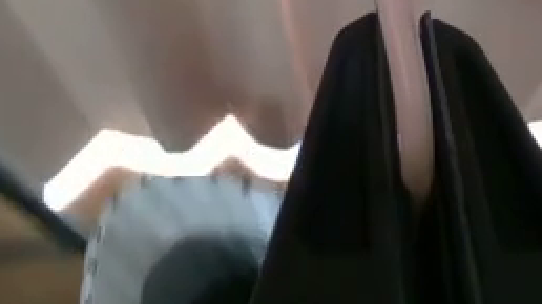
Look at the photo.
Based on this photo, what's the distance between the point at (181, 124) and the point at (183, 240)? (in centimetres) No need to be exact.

Best guess: 21 centimetres.

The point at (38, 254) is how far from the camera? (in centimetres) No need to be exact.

Estimated at 114 centimetres.

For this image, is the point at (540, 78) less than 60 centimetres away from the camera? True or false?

false

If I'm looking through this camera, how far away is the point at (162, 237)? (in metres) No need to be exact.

Roughly 0.73 metres from the viewpoint.

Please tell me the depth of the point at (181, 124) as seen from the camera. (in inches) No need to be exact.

I'd estimate 39 inches.

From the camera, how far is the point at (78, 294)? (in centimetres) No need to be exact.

About 112 centimetres from the camera.

